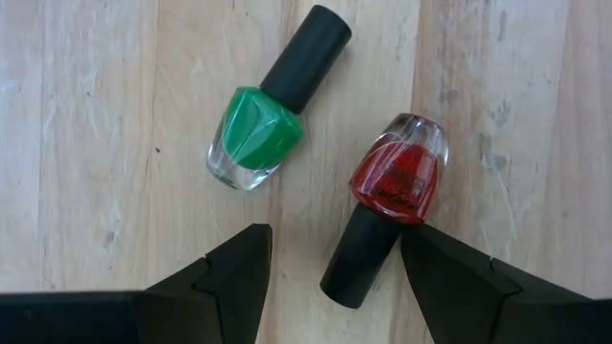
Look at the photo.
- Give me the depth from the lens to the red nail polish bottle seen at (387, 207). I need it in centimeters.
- 8.5 cm
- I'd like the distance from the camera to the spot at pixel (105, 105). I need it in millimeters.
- 109 mm
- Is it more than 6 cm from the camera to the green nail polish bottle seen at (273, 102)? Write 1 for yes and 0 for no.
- 1
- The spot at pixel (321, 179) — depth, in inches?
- 4.1 in
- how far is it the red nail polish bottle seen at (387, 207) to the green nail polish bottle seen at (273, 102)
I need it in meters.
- 0.044 m
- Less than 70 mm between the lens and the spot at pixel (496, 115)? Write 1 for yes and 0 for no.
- 0
